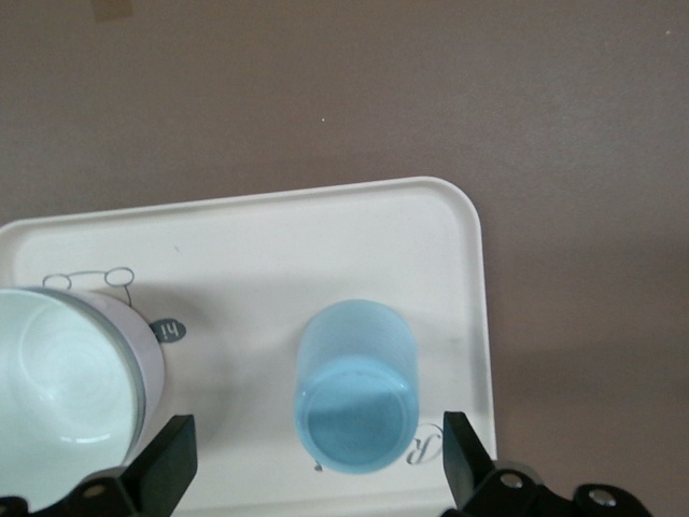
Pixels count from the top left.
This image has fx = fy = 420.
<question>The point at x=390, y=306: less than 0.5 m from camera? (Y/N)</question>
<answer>Y</answer>
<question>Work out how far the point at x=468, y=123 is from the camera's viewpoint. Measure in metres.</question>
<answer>0.251</answer>
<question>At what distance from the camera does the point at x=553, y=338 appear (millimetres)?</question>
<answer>264</answer>
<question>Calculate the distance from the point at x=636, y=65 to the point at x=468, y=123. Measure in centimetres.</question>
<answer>10.4</answer>
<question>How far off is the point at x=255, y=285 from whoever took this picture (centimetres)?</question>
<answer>26.2</answer>
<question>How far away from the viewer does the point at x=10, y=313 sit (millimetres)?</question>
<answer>234</answer>
